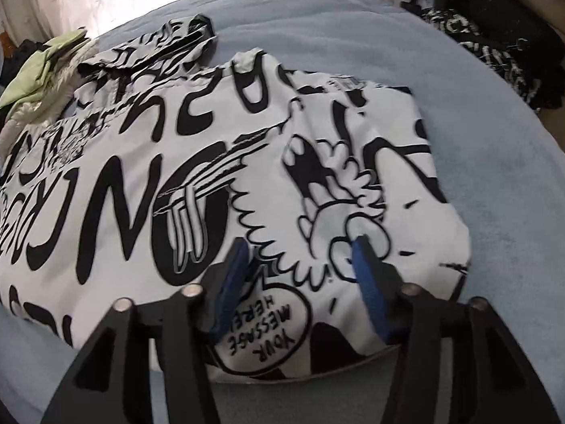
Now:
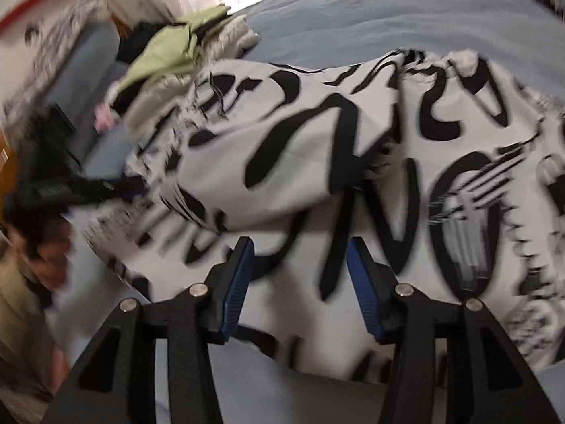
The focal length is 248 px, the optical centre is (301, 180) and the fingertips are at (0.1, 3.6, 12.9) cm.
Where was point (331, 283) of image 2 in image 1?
[87, 269]
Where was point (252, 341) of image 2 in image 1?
[47, 322]
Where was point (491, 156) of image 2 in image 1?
[229, 145]
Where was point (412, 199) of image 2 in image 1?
[146, 192]
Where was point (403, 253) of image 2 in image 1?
[132, 242]
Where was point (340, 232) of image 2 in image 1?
[89, 224]
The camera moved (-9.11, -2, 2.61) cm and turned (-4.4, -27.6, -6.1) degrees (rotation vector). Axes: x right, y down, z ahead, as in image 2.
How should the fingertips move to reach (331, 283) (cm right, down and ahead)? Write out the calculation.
Match in image 1: (87, 269)
Lens distortion: too large to triangulate
Depth by eye ≈ 12.0 cm
Right of the camera ≈ 1.5 cm
Down from the camera ≈ 5.4 cm
Offset = (right, down, depth) - fingertips = (1.5, 5.4, 12.0) - (0.1, 3.6, 12.9) = (1.4, 1.8, -0.9) cm
Between the fingers? maybe
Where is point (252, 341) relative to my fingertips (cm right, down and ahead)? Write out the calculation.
Match in image 1: (47, 322)
Lens distortion: too large to triangulate
Depth by eye ≈ 11.4 cm
Right of the camera ≈ -2.7 cm
Down from the camera ≈ 8.9 cm
Offset = (right, down, depth) - fingertips = (-2.7, 8.9, 11.4) - (0.1, 3.6, 12.9) = (-2.8, 5.3, -1.5) cm
Between the fingers? no
